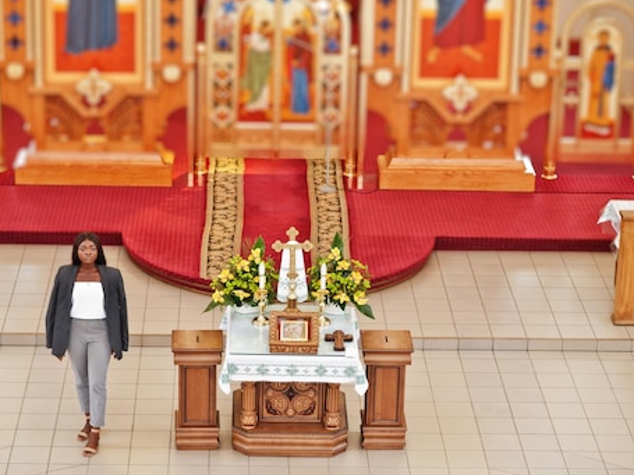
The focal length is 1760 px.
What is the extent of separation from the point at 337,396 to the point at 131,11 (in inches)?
241

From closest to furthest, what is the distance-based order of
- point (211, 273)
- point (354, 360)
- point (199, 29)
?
1. point (354, 360)
2. point (211, 273)
3. point (199, 29)

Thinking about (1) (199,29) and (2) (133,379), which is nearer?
(2) (133,379)

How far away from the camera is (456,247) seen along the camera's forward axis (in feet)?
53.2

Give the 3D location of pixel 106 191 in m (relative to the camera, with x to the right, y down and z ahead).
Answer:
(-2.06, -0.45, 17.27)

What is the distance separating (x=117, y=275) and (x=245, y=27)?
5.95 m

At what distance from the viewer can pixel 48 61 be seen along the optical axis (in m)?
17.3

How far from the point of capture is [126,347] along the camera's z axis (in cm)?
1225

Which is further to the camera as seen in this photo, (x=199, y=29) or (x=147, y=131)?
(x=199, y=29)

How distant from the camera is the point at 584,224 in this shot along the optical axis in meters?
16.6

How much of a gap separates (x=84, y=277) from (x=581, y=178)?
24.0 feet

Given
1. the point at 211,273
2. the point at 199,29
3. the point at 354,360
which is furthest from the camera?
the point at 199,29

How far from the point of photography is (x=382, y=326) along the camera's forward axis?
14.5m

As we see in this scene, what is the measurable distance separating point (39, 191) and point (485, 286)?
4.63 metres

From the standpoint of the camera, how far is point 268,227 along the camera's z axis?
16199mm

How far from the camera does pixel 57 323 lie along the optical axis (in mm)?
12004

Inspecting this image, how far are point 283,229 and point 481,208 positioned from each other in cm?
208

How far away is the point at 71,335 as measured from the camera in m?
12.1

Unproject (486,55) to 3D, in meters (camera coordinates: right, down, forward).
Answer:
(1.67, -1.80, 17.39)

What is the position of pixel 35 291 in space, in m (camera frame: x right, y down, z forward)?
(-2.41, 0.46, 15.05)

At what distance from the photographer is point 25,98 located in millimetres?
17450

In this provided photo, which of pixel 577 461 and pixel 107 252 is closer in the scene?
pixel 577 461

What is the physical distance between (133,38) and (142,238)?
7.89 feet
